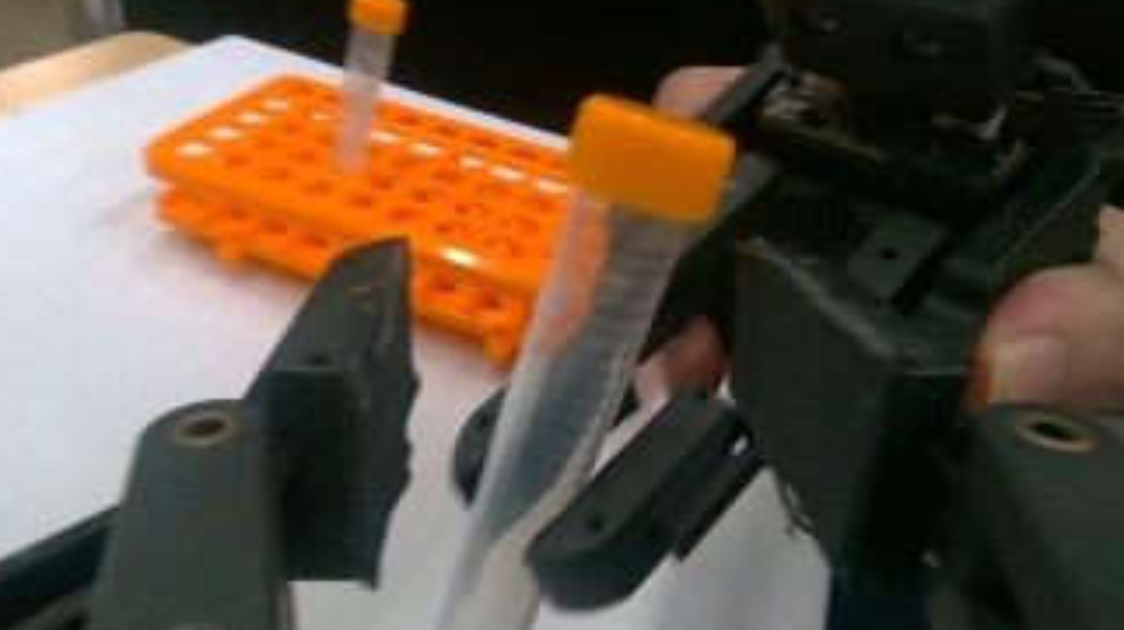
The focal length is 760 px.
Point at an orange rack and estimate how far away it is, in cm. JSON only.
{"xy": [456, 187], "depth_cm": 35.9}
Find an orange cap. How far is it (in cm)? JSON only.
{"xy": [649, 159], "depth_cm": 9.5}
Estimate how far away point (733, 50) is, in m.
1.01
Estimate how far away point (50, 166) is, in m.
0.42
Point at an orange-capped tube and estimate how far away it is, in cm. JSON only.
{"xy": [376, 8], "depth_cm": 31.0}
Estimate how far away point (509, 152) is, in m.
0.40
